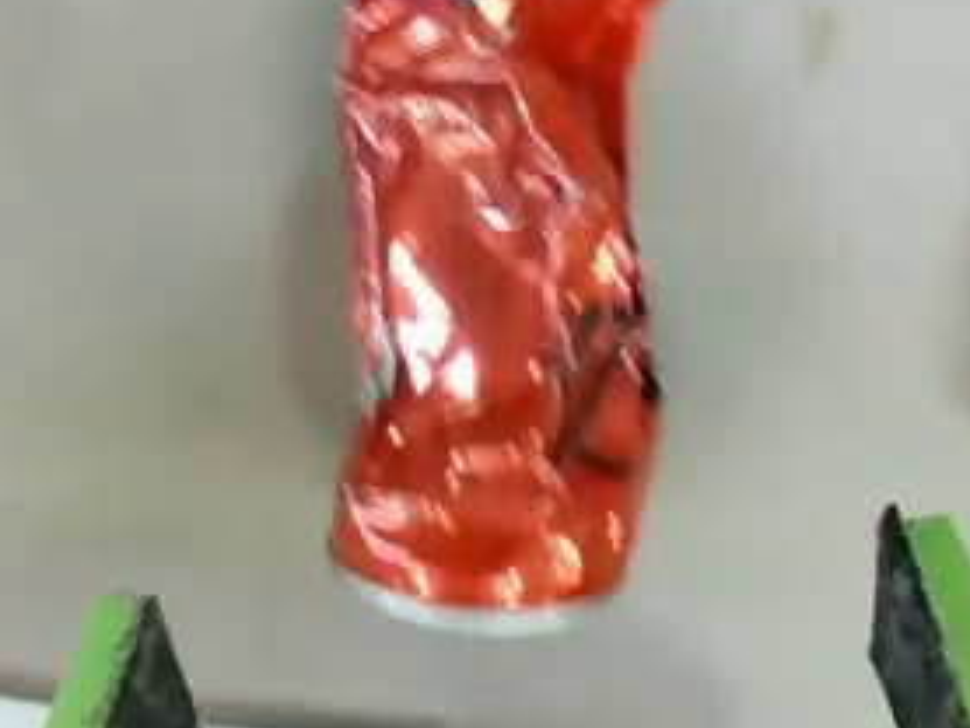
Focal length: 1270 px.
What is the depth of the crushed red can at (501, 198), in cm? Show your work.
True span ≈ 4.2 cm
Edge pixels: (346, 196), (626, 200)
Span in pixels = √((626 - 346)² + (200 - 196)²) = 280 px
Depth = focal length · true span / span in pixels = 1270 · 4.2 / 280 = 19.1 cm
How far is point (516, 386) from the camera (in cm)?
18.7
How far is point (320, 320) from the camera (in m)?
0.225
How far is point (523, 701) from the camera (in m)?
0.245
